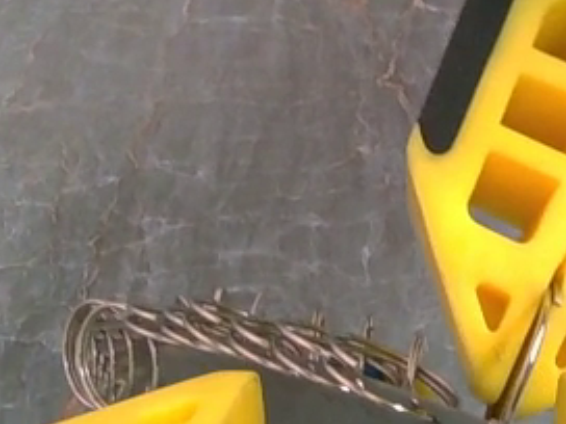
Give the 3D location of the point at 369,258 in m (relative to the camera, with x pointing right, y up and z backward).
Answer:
(0.029, -0.016, -0.279)

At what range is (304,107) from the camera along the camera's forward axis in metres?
0.316

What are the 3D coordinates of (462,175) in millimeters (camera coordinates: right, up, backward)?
(24, 5, -108)

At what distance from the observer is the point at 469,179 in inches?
4.23

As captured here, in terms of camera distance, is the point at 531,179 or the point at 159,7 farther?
the point at 159,7

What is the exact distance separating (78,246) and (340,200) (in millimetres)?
90

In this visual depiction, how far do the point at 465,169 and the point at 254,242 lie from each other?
0.597ft

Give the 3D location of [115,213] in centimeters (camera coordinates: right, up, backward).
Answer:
(-5.7, 0.0, -29.5)

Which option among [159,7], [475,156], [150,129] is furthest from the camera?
[159,7]

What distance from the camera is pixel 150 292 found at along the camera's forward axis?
27.9 centimetres

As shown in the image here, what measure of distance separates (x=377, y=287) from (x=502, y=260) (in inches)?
6.55

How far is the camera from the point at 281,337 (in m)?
0.141

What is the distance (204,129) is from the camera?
313 millimetres

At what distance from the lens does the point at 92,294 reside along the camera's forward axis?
0.918 ft

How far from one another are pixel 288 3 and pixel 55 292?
0.152 meters

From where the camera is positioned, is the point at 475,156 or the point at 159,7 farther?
the point at 159,7

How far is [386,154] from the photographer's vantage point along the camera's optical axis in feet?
0.987

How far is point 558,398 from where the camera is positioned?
0.091 metres

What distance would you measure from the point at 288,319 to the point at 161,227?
0.056m

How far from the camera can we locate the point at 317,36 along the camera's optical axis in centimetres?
33.5

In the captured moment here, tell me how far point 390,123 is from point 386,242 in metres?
0.051

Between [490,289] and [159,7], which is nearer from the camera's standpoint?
[490,289]

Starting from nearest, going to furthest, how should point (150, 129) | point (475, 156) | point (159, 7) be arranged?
point (475, 156)
point (150, 129)
point (159, 7)
